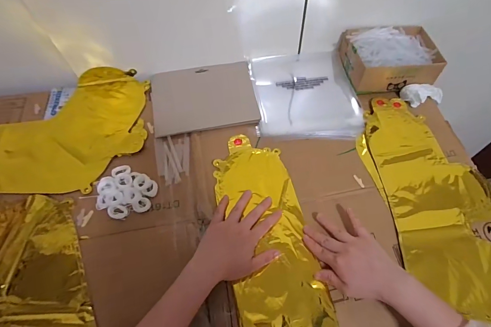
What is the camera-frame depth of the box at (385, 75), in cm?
62.6
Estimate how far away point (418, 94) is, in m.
0.61
